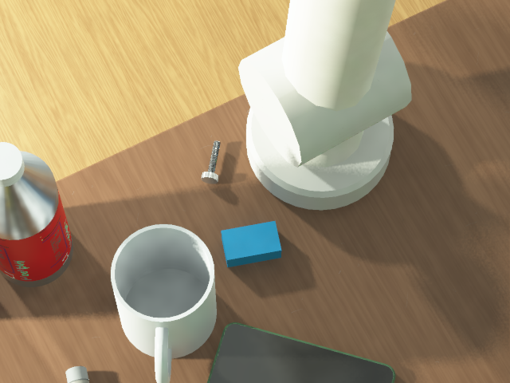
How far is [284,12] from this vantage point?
2.086m

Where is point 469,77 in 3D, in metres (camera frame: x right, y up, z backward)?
(0.188, 0.099, -1.369)

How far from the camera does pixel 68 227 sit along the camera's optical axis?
49.91 inches

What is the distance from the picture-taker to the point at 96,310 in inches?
50.56

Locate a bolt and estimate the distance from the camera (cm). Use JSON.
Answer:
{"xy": [210, 173], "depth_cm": 131.7}

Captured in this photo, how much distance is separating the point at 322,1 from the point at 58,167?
101.7 cm

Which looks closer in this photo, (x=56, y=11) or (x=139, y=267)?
(x=139, y=267)

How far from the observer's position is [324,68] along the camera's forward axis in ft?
3.673

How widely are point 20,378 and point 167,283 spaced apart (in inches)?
5.59

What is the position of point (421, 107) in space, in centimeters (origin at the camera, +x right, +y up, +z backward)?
(14.4, 7.3, -135.7)

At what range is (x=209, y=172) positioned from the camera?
51.86 inches

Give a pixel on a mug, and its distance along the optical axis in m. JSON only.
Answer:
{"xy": [165, 289], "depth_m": 1.287}

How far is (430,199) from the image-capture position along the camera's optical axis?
1.324 m

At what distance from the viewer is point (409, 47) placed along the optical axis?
1380 mm

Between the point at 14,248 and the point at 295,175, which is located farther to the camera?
the point at 295,175

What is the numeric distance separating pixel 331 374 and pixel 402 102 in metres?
0.225

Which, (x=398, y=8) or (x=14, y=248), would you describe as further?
(x=398, y=8)

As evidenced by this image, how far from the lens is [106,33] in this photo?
6.799 ft

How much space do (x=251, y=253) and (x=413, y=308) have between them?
141 mm
